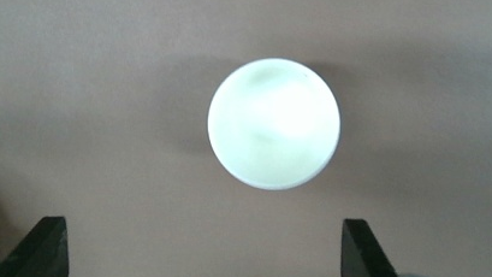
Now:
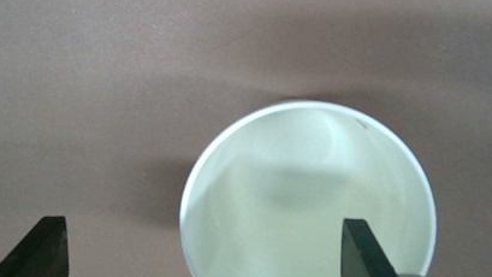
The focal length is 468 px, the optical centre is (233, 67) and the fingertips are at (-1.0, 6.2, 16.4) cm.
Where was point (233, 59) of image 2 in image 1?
[234, 45]
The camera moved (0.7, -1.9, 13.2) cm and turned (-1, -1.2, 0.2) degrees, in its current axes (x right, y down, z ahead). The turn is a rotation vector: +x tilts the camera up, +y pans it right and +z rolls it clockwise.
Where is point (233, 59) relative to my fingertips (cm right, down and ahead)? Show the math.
In image 1: (234, 45)
Lens distortion: small
With the camera's turn undone = (234, 45) rotated by (1, 1.2, -0.2) degrees = (244, 37)
Parallax in y = 37 - 59 = -22 px
Pixels from centre = 37 - 67 = -30 px
Depth = (focal length * move down - pixels from centre * move ahead) / parallax = (468 * (-1.9) - (-30) * 13.2) / (-22) = (-889.2 - (-396)) / (-22) = -493.2 / (-22) = 22.4 cm
Right of the camera = (x - centre x) * depth / focal length = (233 - 233) * 22.4 / 468 = 0.0 cm
Down from the camera = (y - centre y) * depth / focal length = (59 - 67) * 22.4 / 468 = -0.4 cm
Offset = (right, down, depth) - fingertips = (0.0, -0.4, 22.4) - (-1.0, 6.2, 16.4) = (1.0, -6.6, 6.0) cm
Would closing now pinch that exact spot? no
